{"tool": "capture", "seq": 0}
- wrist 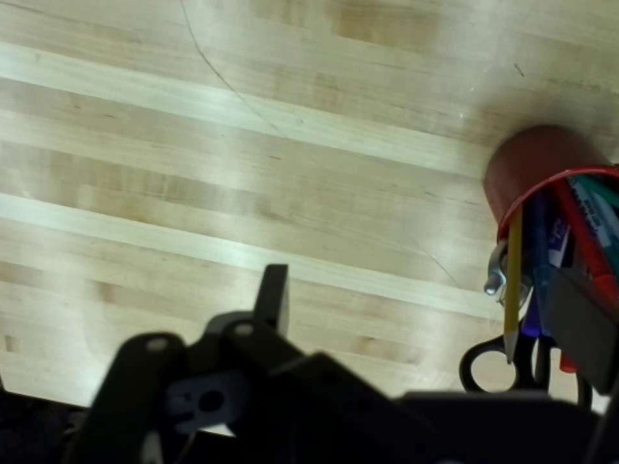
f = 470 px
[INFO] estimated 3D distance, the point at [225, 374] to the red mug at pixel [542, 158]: 25.4 cm
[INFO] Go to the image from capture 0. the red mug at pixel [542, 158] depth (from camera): 28.7 cm
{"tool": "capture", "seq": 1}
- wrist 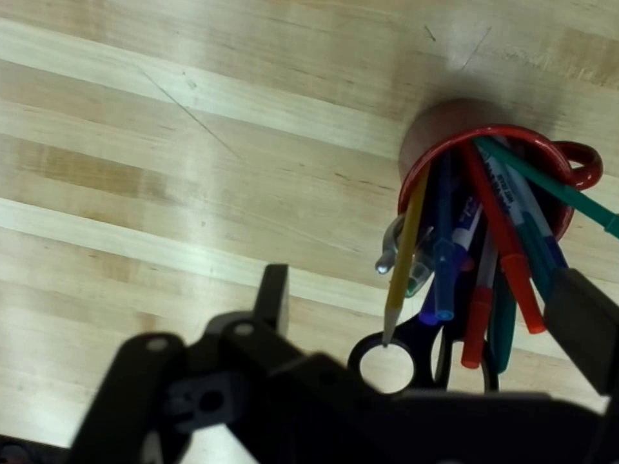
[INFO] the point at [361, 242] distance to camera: 36.1 cm
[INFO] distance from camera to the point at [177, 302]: 40.7 cm
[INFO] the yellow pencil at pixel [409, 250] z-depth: 21.6 cm
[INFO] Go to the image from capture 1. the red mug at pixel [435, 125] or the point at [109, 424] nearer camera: the point at [109, 424]
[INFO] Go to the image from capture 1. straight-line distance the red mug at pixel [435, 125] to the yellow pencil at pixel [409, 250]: 8.8 cm
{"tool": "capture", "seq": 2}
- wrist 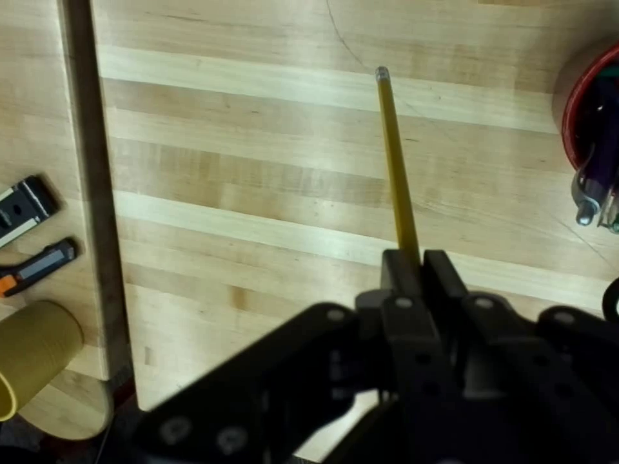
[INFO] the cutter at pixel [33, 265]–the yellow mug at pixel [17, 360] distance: 10.1 cm
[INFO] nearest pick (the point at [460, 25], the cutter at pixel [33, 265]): the point at [460, 25]
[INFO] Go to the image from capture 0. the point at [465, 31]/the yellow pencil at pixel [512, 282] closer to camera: the yellow pencil at pixel [512, 282]
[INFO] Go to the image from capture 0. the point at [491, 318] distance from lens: 43.2 cm
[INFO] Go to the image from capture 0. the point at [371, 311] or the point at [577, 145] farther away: the point at [371, 311]
